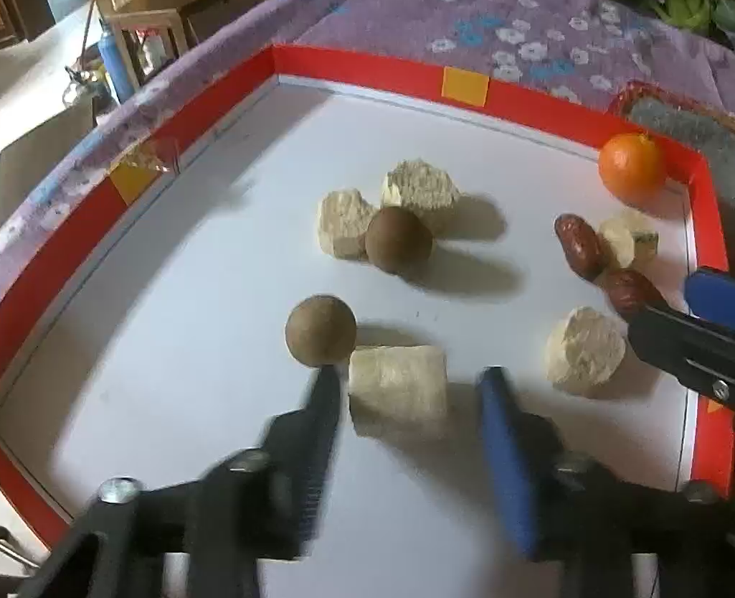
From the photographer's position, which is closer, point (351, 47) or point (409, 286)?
point (409, 286)

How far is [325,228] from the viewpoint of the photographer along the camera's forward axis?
0.527ft

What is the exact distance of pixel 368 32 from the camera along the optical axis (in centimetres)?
29.2

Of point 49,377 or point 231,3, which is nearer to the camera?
point 49,377

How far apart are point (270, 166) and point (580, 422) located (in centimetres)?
17.4

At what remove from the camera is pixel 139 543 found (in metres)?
0.061

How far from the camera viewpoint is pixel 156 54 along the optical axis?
1.495 meters

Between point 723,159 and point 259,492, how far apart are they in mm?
311

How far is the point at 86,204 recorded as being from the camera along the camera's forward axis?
16.5cm

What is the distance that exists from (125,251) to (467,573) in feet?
0.606

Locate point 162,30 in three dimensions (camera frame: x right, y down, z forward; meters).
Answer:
(-0.632, -0.777, 1.034)

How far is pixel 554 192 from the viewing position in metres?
0.188

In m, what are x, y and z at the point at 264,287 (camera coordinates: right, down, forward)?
(-0.039, -0.004, 0.166)

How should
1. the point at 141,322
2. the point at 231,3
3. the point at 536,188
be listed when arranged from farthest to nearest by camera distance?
the point at 231,3 → the point at 536,188 → the point at 141,322

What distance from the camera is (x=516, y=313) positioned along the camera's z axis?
15.3 cm

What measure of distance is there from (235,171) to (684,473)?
0.231 m

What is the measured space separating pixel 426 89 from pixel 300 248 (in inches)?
4.69

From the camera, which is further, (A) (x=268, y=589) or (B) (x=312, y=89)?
(B) (x=312, y=89)

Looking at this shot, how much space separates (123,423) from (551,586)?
15.0cm

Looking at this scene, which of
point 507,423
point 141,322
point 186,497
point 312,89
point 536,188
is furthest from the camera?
point 312,89

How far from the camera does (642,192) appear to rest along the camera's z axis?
17.0 centimetres

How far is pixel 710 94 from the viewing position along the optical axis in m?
0.256

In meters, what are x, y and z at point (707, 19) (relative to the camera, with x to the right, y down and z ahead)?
(0.338, -0.280, 0.278)
